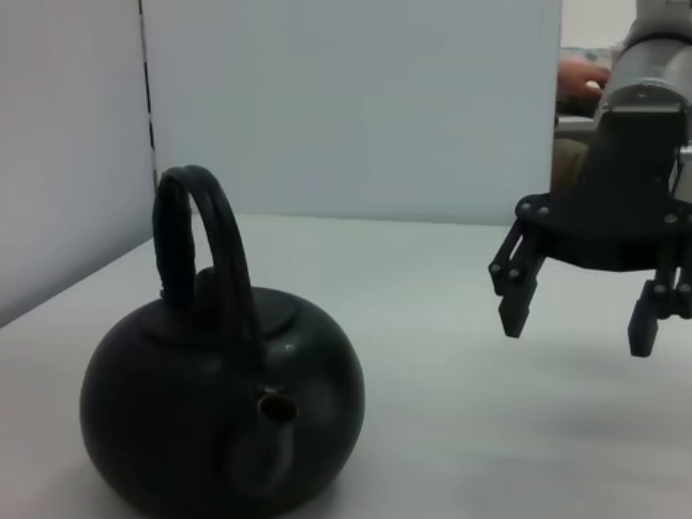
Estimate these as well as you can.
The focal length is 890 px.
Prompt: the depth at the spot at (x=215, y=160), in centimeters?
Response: Its depth is about 91 centimetres.

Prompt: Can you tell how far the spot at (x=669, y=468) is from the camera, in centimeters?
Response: Its depth is about 44 centimetres.

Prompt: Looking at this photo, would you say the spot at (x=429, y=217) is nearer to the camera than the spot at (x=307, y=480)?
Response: No

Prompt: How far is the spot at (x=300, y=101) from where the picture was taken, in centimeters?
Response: Roughly 87 centimetres.

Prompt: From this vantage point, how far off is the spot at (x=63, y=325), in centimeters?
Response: Close to 65 centimetres.

